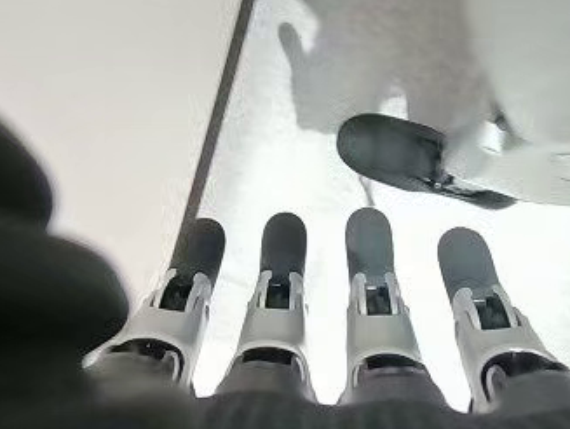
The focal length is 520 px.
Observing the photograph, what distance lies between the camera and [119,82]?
1.080 feet

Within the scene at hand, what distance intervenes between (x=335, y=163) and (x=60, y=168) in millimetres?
296

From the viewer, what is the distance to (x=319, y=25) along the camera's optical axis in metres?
0.53

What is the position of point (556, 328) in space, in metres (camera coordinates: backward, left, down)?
(-0.495, -0.261, 0.109)

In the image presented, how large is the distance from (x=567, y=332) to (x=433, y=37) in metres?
0.31

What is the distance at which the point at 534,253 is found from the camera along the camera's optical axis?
1.634 feet

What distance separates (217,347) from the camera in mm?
557

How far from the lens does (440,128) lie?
0.52 m

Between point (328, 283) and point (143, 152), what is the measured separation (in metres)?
0.25

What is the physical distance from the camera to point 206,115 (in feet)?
1.51

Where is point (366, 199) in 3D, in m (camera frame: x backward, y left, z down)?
(-0.530, -0.083, -0.016)

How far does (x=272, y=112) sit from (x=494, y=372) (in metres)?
0.47

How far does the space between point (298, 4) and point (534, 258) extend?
34.1 centimetres

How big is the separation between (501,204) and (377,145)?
136 mm

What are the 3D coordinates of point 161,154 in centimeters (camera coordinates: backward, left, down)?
(-40.9, 9.8, -4.8)

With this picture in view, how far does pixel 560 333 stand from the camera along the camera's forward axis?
49.5 centimetres

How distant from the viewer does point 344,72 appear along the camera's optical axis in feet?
1.73

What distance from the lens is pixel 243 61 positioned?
1.767ft
